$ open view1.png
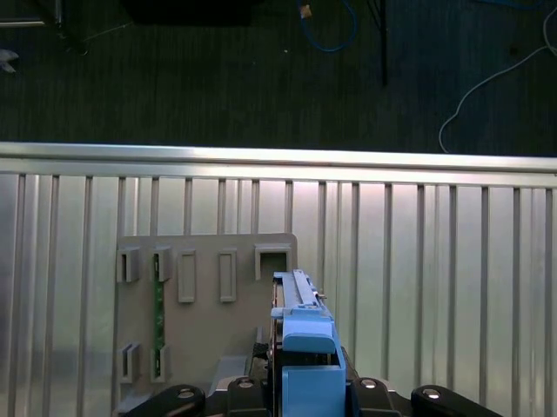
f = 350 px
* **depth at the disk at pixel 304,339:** 0.112 m.
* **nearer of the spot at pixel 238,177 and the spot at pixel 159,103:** The spot at pixel 238,177.
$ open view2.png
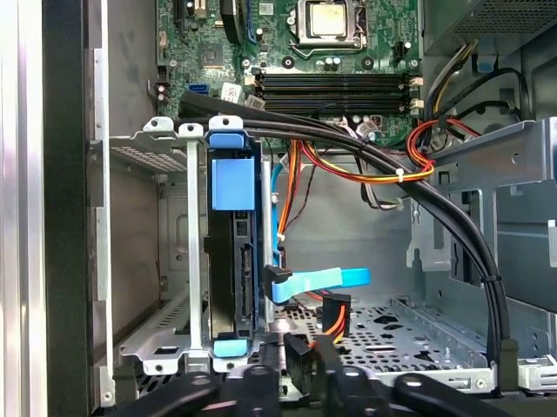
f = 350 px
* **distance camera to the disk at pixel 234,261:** 0.179 m.
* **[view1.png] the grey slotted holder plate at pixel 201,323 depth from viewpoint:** 0.392 m.
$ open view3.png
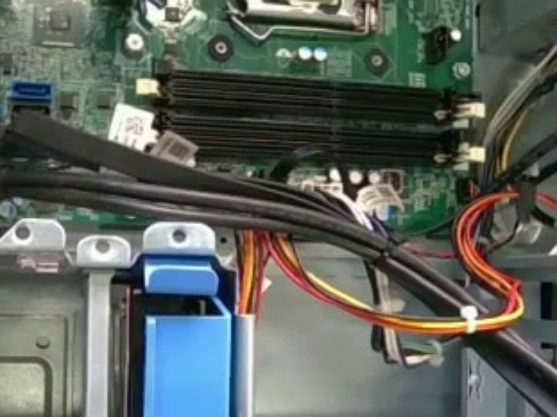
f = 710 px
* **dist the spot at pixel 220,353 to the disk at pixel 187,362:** 0.008 m.
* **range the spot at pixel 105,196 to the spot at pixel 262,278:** 0.067 m.
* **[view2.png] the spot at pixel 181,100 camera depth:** 0.258 m.
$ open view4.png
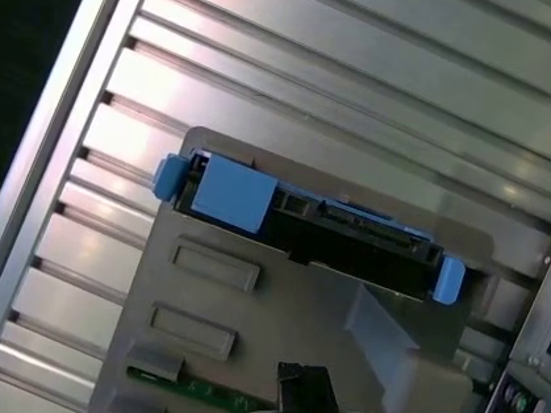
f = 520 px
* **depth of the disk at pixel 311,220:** 0.191 m.
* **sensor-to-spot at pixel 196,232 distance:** 0.337 m.
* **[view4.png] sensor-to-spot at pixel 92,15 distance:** 0.332 m.
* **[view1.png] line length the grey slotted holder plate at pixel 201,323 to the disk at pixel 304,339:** 0.308 m.
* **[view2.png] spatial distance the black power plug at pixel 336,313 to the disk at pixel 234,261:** 0.063 m.
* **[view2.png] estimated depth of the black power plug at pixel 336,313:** 0.186 m.
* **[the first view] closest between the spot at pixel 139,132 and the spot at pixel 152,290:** The spot at pixel 152,290.
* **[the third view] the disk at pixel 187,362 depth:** 0.161 m.
